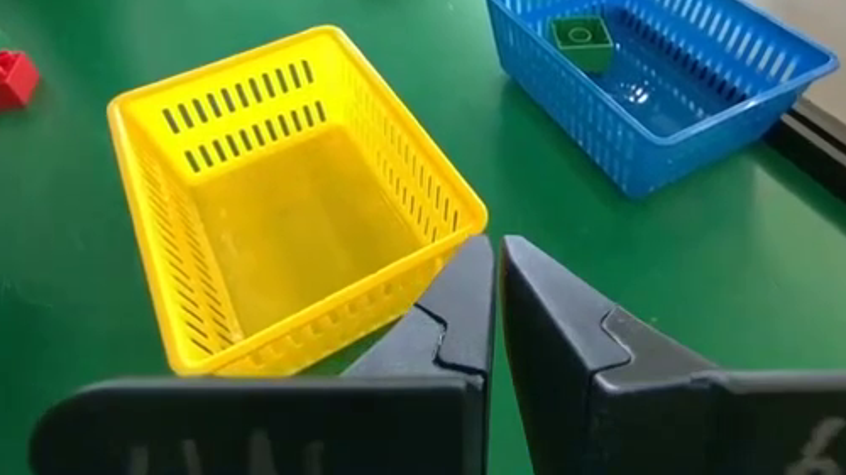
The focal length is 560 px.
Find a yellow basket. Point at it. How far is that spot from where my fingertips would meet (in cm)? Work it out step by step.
Where the fingertips would meet: pixel (510, 270), depth ≈ 10.9 cm
Yellow basket: pixel (188, 141), depth ≈ 26.9 cm
Ahead = object depth − fingertip depth = 26.9 − 10.9 = 16.0 cm
Right of the fingertips ≈ -14.1 cm
Down from the fingertips ≈ -3.6 cm
Straight-line distance = √(ahead² + right² + down²) = √(16.0² + (-14.1)² + (-3.6)²) = 21.6 cm
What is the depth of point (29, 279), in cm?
25.2
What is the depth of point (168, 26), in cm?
39.0
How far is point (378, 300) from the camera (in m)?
0.190
